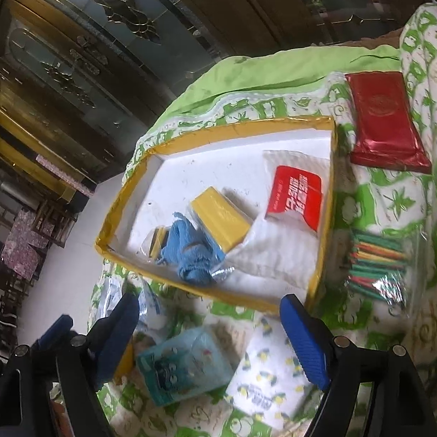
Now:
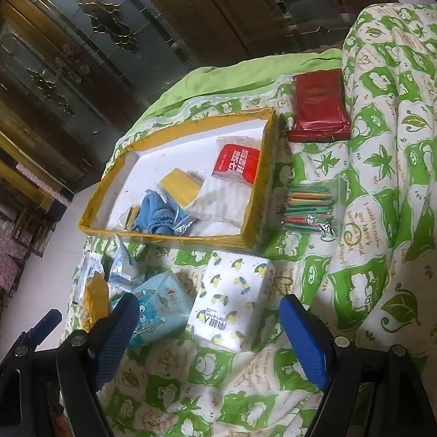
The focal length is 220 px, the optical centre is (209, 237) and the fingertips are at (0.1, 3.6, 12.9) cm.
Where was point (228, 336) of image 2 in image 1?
[272, 416]
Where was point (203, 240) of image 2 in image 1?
[251, 302]
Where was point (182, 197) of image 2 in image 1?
[221, 234]
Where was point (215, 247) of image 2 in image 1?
[266, 314]
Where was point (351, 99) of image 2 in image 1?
[431, 124]
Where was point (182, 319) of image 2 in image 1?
[219, 384]
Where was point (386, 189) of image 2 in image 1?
out of view
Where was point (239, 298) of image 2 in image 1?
[289, 380]
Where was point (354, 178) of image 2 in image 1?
out of view
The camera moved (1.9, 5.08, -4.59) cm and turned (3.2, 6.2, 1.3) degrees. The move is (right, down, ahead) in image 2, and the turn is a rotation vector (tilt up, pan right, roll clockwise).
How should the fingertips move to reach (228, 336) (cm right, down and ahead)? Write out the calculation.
Match in image 1: (272, 416)
Lens distortion: too large to triangulate
Depth ≈ 14.9 cm
Right of the camera ≈ 1.4 cm
Down from the camera ≈ 7.2 cm
Offset = (right, down, depth) - fingertips = (1.4, 7.2, 14.9) - (0.1, 3.6, 12.9) = (1.3, 3.6, 2.0) cm
Is that point where the fingertips would close? no
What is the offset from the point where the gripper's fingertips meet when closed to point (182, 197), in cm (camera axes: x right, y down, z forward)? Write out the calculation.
Match in image 1: (221, 234)
Lens distortion: small
Without the rotation = (221, 234) rotated by (-3.2, -6.2, -1.3) degrees = (197, 246)
Shift in y = 246 - 197 = 49 px
Pixels from centre = 246 - 237 = 9 px
Depth = (focal length * move down - pixels from centre * move ahead) / shift = (220 * 5.08 - 9 * (-4.59)) / 49 = (1117.6 - (-41.31)) / 49 = 1158.91 / 49 = 23.7 cm
Right of the camera = (x - centre x) * depth / focal length = (182 - 209) * 23.7 / 220 = -2.9 cm
Down from the camera = (y - centre y) * depth / focal length = (197 - 237) * 23.7 / 220 = -4.3 cm
Offset = (right, down, depth) - fingertips = (-2.9, -4.3, 23.7) - (0.1, 3.6, 12.9) = (-3.0, -7.9, 10.8) cm
Is that point where the fingertips would close? no
